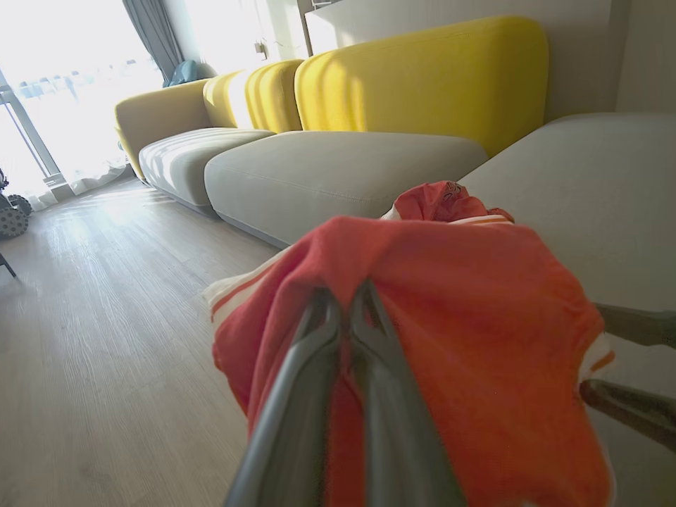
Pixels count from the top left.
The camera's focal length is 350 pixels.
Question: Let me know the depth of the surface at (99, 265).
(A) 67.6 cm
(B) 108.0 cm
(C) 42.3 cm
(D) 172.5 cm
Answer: (D)

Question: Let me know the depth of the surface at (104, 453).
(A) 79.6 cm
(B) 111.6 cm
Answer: (A)

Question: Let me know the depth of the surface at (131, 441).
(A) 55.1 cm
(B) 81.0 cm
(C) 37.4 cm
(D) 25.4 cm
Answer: (B)

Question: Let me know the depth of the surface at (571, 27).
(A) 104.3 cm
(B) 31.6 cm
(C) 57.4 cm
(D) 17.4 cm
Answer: (A)

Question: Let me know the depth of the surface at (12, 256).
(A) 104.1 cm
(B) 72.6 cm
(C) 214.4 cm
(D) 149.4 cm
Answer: (C)

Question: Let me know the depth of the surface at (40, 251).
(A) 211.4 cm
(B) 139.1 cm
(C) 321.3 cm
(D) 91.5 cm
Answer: (A)

